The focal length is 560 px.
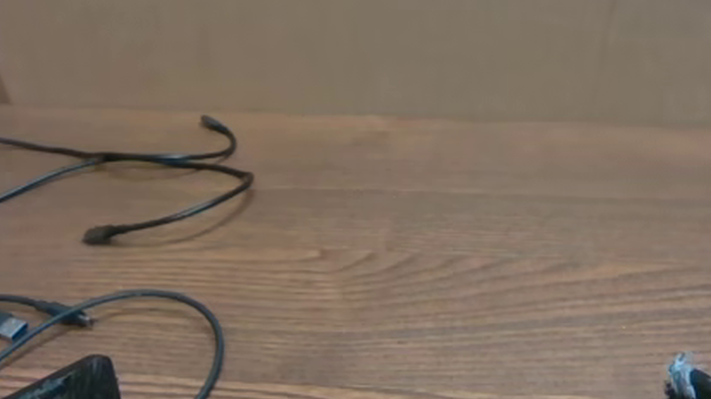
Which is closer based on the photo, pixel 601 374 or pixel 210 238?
pixel 601 374

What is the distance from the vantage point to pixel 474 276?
378 millimetres

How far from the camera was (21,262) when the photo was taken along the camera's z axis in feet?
1.365

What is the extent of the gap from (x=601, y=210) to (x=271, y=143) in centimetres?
32.1

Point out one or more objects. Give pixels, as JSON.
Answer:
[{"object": "looped cable", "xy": [219, 348]}]

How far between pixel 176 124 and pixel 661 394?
0.524 meters

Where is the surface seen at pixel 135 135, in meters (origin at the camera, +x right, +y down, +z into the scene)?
(-0.229, -0.068, 0.603)

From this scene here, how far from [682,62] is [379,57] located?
0.317 m

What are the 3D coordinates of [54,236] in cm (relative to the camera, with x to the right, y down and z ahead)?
(-22.8, 2.8, 44.3)

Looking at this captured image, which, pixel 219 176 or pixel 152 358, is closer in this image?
pixel 152 358

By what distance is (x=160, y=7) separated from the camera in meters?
0.606

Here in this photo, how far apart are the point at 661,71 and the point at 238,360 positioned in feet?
1.664

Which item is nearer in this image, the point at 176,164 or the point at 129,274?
the point at 129,274

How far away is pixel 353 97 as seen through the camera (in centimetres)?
62.3

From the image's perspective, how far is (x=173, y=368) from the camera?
1.053ft

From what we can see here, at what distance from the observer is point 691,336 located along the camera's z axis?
319 millimetres

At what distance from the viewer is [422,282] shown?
0.375m

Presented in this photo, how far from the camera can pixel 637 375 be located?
0.298 meters
